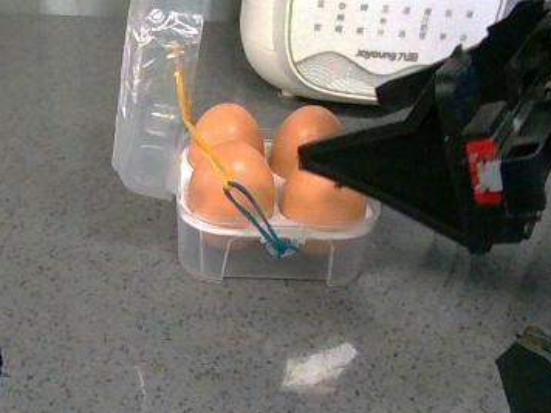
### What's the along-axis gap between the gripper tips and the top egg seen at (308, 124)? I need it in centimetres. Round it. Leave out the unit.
23

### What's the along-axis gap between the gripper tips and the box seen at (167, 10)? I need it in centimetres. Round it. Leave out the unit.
18

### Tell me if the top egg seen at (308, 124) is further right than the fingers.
Yes

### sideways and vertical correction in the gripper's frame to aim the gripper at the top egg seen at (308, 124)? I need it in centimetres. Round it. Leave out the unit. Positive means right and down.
5, 5

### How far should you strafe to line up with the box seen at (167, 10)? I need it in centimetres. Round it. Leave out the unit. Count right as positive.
-2

